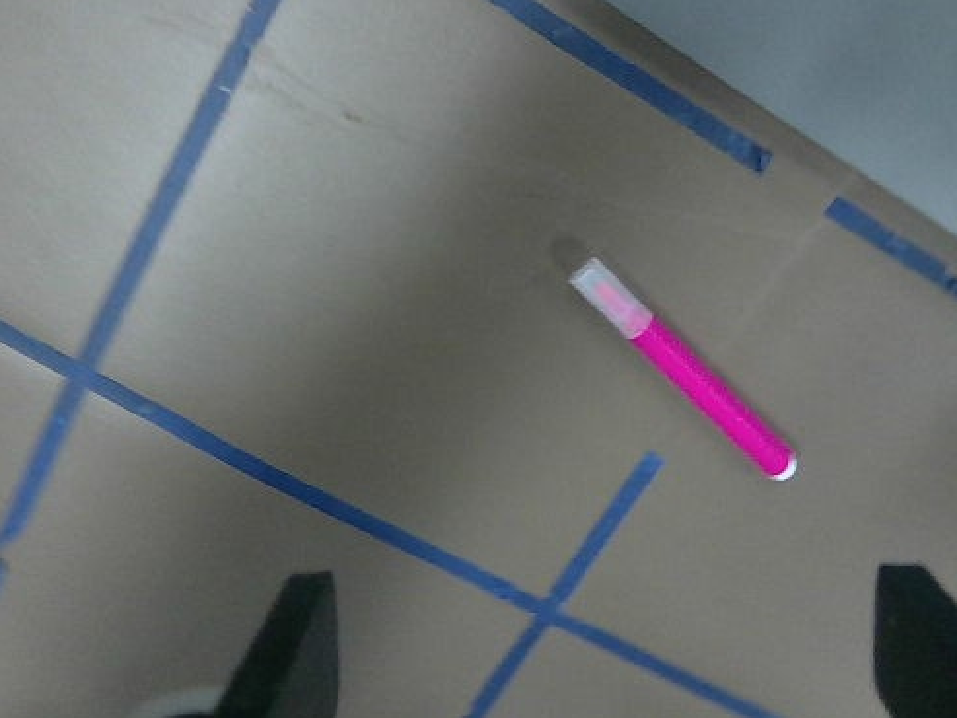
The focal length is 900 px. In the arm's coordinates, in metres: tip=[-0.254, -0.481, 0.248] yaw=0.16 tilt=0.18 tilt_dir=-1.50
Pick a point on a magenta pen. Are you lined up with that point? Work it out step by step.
Magenta pen: pixel (592, 281)
Where the gripper would land: (566, 237)
Gap right in the picture: about 0.011 m
Gap up in the picture: about -0.017 m
Picture right, in the arm's axes = (cos(yaw), sin(yaw)) = (cos(0.16), sin(0.16)) = (0.987, 0.159)
Picture up, in the arm's axes = (-sin(yaw), cos(yaw)) = (-0.159, 0.987)
Move = gap right * picture right + gap up * picture up = 0.011 * (0.987, 0.159) + (-0.017) * (-0.159, 0.987) = (0.014, -0.015) m
New position = tip + move = (-0.254, -0.481) + (0.014, -0.015) = (-0.240, -0.496) m
Length of the move = sqrt(0.014^2 + (-0.015)^2) = 0.021 m
Lined up (within 0.02 m)? 0.021 >= 0.02, so no
